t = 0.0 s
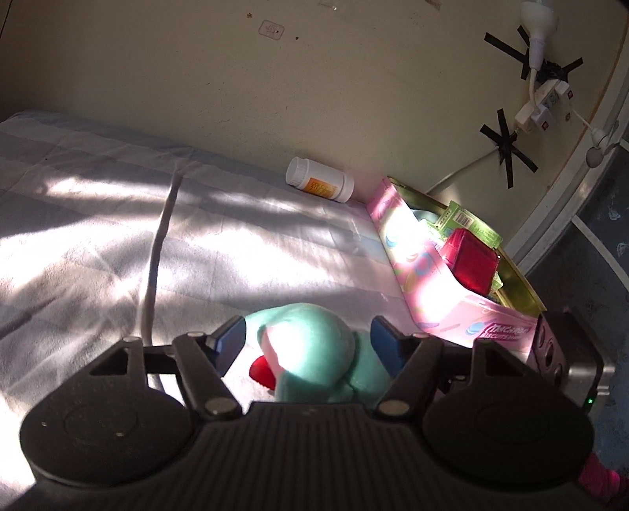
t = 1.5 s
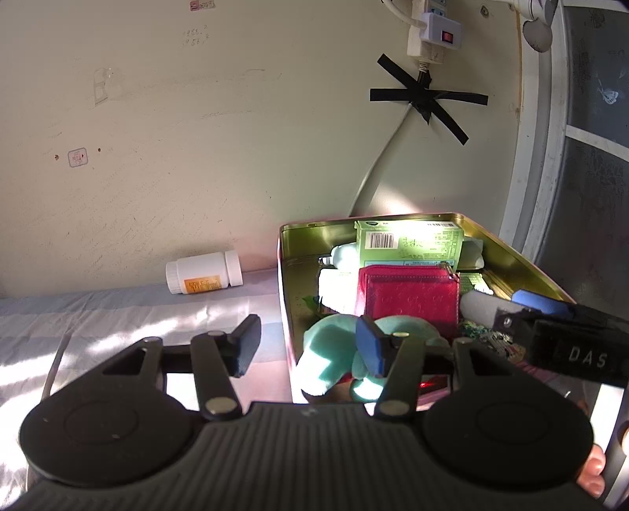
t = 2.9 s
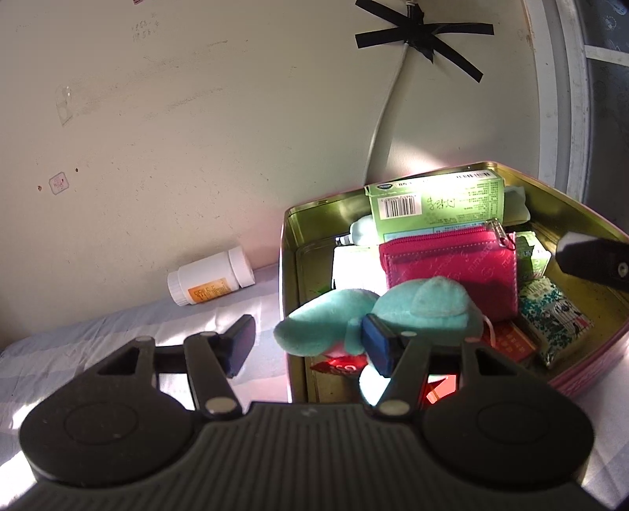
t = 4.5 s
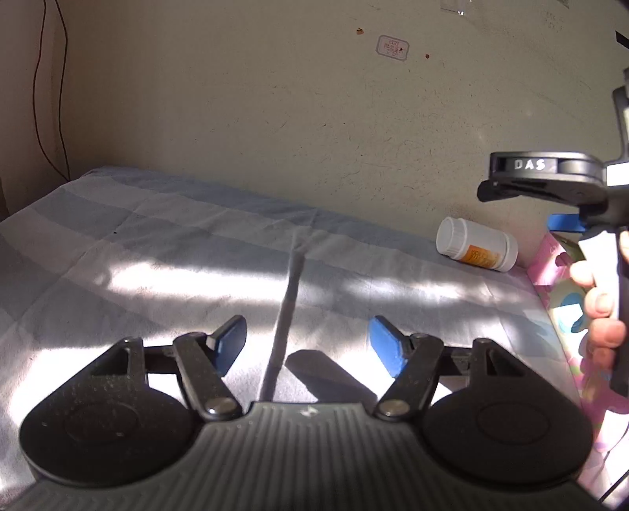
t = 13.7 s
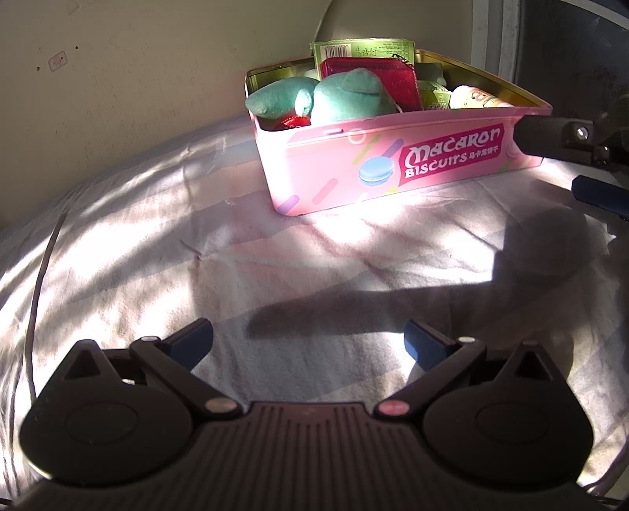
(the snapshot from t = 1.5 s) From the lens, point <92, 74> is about 24.8 cm away.
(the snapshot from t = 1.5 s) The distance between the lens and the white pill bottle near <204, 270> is 37.3 cm.
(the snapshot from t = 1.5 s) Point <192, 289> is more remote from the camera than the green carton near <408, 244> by 6.8 cm.
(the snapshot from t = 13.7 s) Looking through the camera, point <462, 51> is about 43.8 cm away.
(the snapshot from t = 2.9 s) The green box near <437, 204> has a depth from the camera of 22.9 cm.
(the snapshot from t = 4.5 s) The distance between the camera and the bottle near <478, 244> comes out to 29.8 cm.
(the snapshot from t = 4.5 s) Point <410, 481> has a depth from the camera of 3.7 cm.
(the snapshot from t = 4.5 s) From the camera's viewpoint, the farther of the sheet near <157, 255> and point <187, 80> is point <187, 80>.
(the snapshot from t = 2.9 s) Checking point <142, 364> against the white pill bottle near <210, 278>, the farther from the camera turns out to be the white pill bottle near <210, 278>.
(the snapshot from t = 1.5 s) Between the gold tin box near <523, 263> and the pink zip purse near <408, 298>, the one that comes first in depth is the pink zip purse.
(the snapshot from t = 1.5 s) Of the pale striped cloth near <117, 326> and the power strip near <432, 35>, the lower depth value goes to the power strip.
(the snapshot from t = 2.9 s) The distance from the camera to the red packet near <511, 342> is 16.1 cm.
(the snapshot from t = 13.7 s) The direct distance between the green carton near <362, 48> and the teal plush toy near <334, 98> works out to 16.3 cm.
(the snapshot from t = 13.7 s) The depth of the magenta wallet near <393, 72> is 25.1 cm.
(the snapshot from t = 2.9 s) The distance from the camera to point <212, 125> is 29.5 cm.
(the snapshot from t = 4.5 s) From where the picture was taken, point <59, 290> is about 17.4 cm away.
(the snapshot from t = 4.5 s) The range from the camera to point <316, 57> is 27.0 cm.
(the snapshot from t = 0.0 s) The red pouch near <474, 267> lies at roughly 37.7 cm from the camera.
